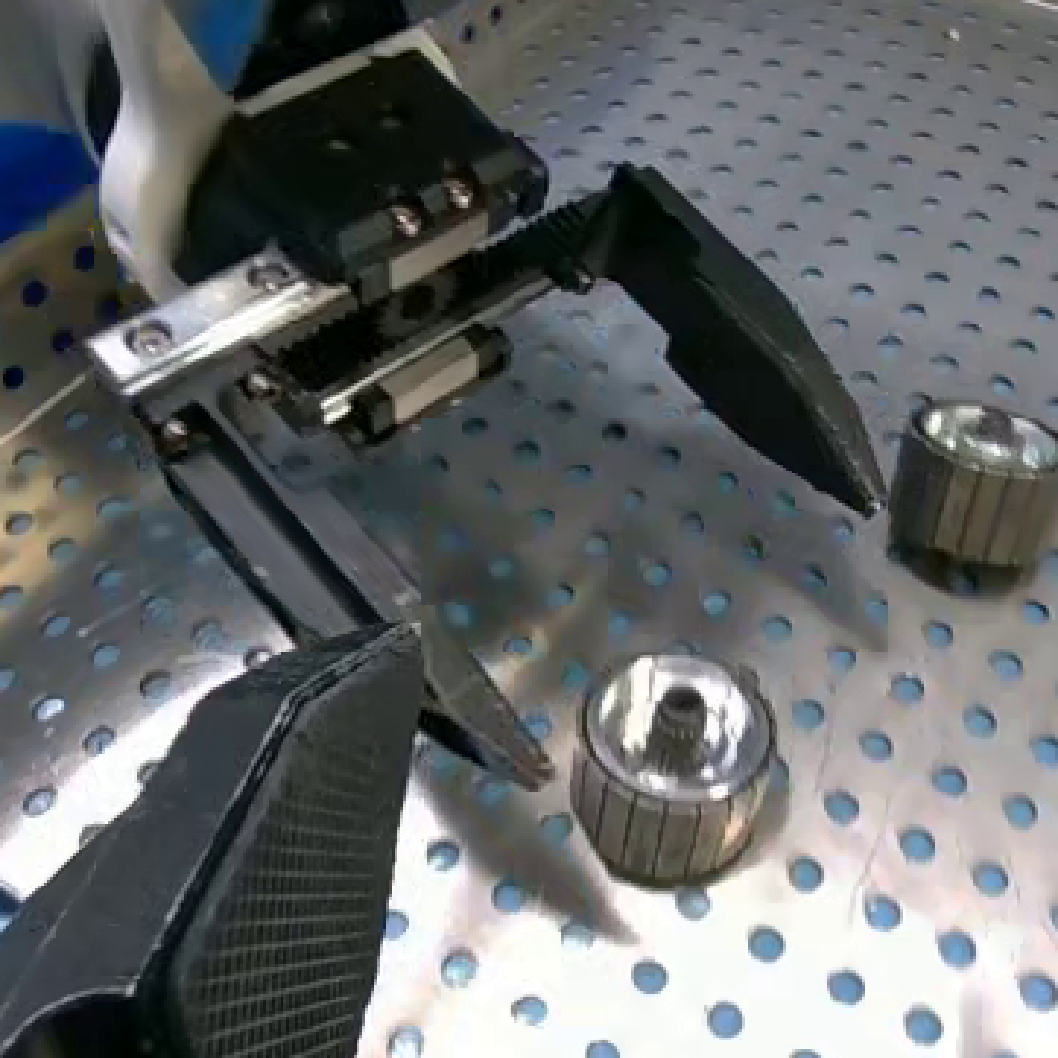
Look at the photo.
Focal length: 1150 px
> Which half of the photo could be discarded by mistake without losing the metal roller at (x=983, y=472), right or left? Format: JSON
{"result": "left"}
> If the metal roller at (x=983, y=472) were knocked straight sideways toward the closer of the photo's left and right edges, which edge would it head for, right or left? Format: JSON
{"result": "right"}
